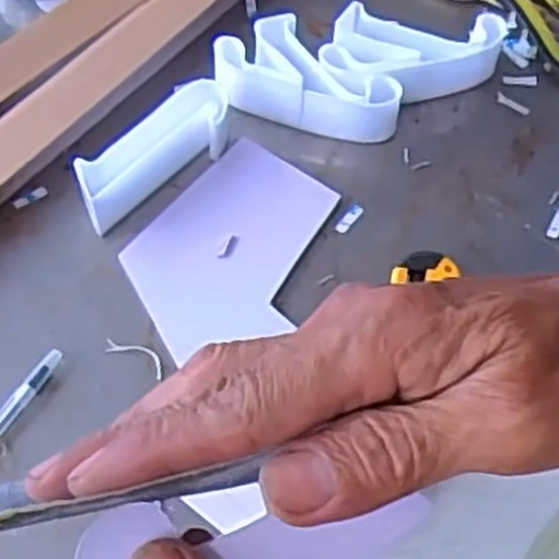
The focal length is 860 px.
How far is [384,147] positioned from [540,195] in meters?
0.116

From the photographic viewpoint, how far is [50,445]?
1.680 feet

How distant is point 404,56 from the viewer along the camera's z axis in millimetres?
626

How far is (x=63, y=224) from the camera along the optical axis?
1.944 feet

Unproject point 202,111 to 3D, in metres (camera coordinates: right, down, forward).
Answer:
(-0.053, -0.116, 0.594)

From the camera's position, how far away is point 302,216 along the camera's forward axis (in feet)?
1.975

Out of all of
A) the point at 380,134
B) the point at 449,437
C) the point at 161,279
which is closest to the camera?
the point at 449,437

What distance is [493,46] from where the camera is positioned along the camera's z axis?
25.04 inches

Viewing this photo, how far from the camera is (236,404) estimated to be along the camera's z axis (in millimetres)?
215

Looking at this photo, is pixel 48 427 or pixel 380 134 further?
pixel 380 134

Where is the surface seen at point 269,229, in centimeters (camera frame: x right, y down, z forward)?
(-0.7, -3.5, 59.6)

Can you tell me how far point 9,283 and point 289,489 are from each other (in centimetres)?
40.1

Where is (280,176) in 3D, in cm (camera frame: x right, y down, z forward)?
(0.1, -7.4, 61.8)

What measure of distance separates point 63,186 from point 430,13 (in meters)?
0.342

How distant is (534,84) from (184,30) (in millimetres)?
272

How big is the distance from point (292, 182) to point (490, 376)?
41.7 centimetres

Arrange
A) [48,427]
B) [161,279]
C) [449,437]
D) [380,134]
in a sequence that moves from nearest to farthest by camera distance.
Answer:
[449,437] < [48,427] < [161,279] < [380,134]

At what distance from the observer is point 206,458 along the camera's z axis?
0.213 m

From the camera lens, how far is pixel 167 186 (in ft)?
2.019

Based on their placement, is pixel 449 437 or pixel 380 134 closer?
pixel 449 437

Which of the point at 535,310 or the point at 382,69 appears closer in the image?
the point at 535,310

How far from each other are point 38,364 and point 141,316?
0.072 meters

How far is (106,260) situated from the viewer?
1.912ft
